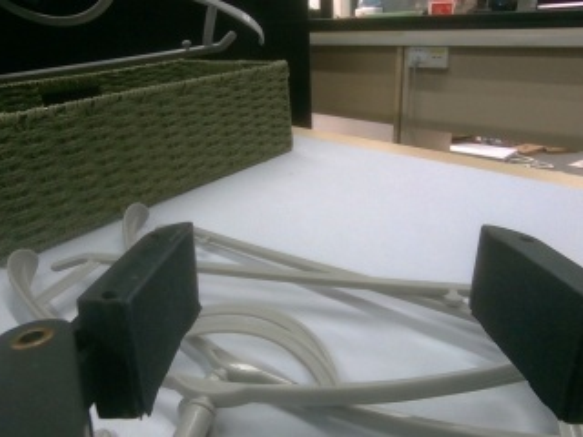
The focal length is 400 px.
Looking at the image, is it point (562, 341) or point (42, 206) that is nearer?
point (562, 341)

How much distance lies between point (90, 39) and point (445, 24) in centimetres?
66.7

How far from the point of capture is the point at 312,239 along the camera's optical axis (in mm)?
342

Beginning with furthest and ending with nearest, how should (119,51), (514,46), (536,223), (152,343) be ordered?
(514,46) → (119,51) → (536,223) → (152,343)

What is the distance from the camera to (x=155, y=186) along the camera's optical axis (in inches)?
16.49

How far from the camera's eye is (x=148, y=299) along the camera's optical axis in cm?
7.3

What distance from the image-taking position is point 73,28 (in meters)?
0.555

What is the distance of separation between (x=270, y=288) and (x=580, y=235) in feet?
0.840

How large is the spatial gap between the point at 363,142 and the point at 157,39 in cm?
37.8

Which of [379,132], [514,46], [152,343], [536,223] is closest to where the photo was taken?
[152,343]

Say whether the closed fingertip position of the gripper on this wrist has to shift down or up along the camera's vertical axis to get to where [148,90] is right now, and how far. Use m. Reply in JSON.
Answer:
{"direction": "up", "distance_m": 0.131}

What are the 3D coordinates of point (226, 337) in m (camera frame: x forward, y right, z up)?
(0.247, -0.040, -0.074)

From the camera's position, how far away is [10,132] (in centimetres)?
31.9

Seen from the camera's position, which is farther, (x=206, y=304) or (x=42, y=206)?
(x=42, y=206)

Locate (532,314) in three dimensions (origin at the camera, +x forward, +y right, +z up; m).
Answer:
(0.084, 0.052, -0.021)

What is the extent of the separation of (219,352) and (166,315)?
0.532ft

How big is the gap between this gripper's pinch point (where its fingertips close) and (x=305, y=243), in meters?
0.225

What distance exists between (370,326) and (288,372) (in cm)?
6.0

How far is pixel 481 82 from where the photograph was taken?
2.648 feet

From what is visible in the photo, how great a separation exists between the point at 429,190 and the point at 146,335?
384 mm

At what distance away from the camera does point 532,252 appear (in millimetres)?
88

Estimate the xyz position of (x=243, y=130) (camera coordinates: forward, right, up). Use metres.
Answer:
(0.481, -0.058, 0.107)

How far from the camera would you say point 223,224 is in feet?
1.236

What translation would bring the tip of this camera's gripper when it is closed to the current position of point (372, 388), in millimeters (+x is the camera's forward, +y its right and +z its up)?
(74, 28, -74)

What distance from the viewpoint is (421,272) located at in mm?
290

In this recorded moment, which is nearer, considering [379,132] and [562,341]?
[562,341]

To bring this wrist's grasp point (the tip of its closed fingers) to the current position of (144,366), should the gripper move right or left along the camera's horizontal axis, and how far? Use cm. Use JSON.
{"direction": "left", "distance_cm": 3.7}
